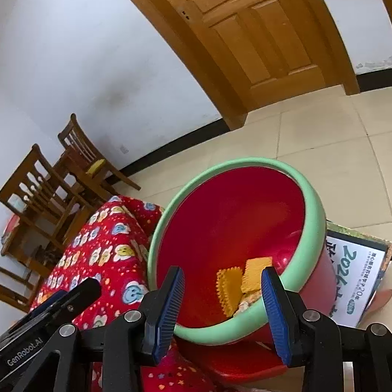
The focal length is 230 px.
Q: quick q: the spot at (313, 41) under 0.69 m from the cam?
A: no
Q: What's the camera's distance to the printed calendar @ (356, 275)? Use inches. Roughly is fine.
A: approx. 12 in
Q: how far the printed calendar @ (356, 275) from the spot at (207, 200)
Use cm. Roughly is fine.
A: approx. 30 cm
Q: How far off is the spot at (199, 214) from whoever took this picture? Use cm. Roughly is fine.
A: approx. 37 cm
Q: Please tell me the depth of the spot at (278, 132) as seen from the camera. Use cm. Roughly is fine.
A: approx. 131 cm
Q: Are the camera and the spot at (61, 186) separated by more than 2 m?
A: no
